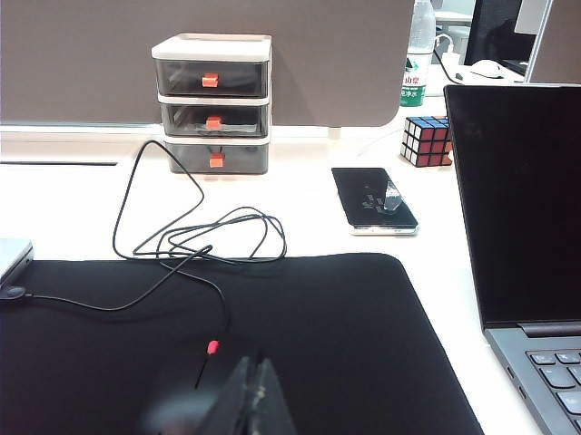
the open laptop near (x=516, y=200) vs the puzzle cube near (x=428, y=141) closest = the open laptop
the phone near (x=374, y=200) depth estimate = 478 mm
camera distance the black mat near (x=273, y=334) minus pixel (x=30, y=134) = -358 mm
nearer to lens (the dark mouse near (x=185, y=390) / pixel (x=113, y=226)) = the dark mouse near (x=185, y=390)
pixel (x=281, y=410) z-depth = 81 mm
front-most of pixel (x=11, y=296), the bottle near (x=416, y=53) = pixel (x=11, y=296)
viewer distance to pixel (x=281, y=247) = 404 mm
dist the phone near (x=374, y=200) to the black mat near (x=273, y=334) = 233 mm
